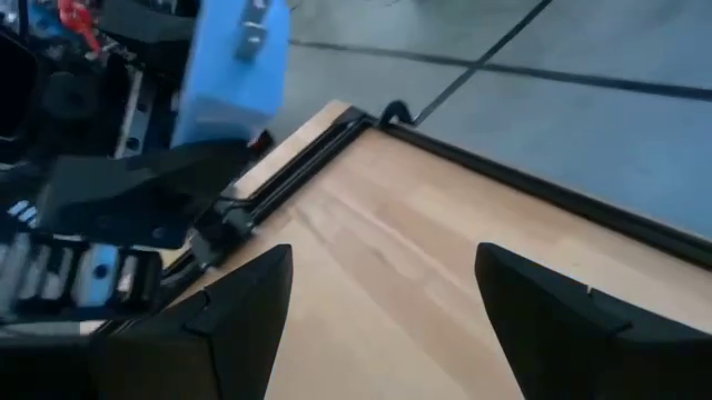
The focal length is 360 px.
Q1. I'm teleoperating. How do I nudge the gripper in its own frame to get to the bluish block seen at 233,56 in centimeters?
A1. left: 4.8 cm, up: 5.8 cm and forward: 2.5 cm

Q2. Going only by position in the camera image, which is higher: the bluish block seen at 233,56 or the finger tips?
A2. the bluish block seen at 233,56

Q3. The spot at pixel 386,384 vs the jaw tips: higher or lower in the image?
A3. lower

